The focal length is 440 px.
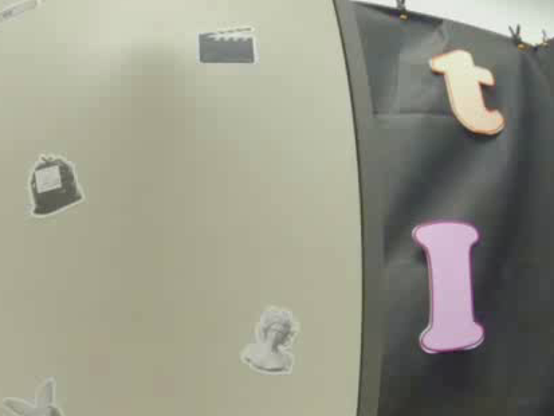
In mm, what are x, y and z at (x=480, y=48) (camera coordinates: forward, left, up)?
(918, -501, 475)

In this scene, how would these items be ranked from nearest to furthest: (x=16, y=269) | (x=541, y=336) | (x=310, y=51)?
(x=16, y=269)
(x=310, y=51)
(x=541, y=336)

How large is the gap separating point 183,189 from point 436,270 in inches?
28.35

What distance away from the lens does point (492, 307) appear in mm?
864

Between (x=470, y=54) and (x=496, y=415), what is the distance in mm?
960

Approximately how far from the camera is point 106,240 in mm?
276

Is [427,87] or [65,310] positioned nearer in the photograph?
[65,310]

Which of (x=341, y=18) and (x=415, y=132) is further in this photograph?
(x=415, y=132)

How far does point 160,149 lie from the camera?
0.965 ft

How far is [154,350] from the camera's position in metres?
0.27

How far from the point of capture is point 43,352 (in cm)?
25.2

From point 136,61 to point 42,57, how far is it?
0.08m

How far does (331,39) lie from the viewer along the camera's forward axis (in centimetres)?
33.1

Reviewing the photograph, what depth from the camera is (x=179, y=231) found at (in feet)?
0.93

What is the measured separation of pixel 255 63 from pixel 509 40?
3.132ft

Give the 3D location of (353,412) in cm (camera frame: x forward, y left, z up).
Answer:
(27.9, -6.1, -16.5)

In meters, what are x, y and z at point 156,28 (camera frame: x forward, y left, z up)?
(0.314, 0.088, 0.170)

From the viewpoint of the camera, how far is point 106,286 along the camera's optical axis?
0.27 m

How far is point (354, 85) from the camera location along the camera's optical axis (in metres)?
0.32

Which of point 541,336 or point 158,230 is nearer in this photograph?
point 158,230

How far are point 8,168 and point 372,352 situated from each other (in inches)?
12.07

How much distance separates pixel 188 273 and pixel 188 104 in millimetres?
139

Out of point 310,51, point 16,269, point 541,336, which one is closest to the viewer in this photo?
point 16,269
